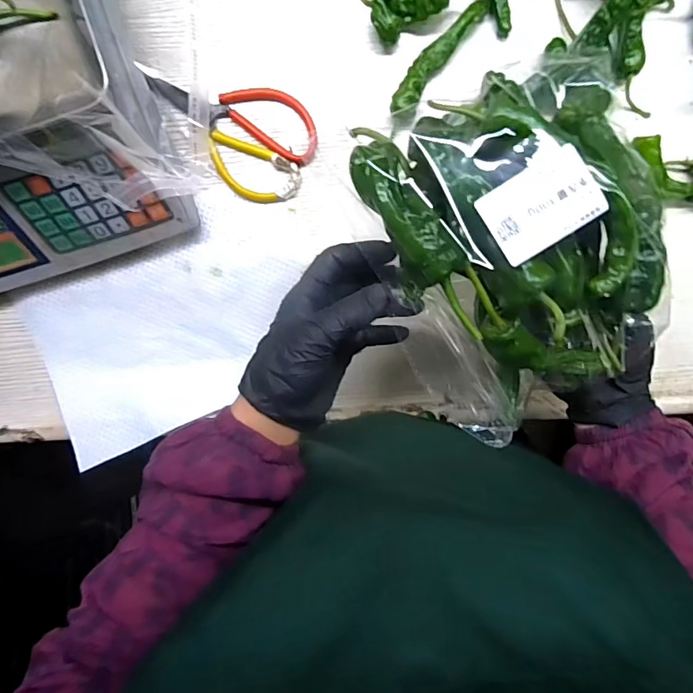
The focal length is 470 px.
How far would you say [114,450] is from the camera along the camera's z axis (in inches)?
17.74

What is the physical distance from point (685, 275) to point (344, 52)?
381mm

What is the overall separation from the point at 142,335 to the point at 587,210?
39.8cm

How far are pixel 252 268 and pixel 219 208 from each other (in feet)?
0.206

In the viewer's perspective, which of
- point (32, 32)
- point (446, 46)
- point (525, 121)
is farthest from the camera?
point (446, 46)

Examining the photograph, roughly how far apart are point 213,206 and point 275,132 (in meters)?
0.087

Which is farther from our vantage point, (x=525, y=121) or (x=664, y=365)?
(x=664, y=365)

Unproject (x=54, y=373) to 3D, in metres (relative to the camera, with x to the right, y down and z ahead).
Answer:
(-0.288, 0.027, 0.465)

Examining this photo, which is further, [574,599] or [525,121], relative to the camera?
[525,121]

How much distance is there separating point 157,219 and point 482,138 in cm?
28.4

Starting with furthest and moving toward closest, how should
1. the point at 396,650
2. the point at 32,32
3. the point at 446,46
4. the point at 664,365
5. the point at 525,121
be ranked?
the point at 664,365
the point at 446,46
the point at 32,32
the point at 525,121
the point at 396,650

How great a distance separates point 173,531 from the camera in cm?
28.4

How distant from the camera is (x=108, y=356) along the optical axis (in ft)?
1.529

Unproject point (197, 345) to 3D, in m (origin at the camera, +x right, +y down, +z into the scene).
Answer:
(-0.146, -0.001, 0.464)

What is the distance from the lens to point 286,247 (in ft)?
1.455

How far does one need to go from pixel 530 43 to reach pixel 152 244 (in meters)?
0.385

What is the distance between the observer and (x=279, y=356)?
0.898 ft

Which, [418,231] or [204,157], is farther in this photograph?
[204,157]

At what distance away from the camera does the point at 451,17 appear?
0.411 m

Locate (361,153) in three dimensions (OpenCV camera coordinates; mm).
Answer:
(9, -107, 263)

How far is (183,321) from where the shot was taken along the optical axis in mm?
460

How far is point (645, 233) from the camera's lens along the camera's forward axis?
27.0 centimetres

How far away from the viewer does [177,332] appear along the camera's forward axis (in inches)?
18.24
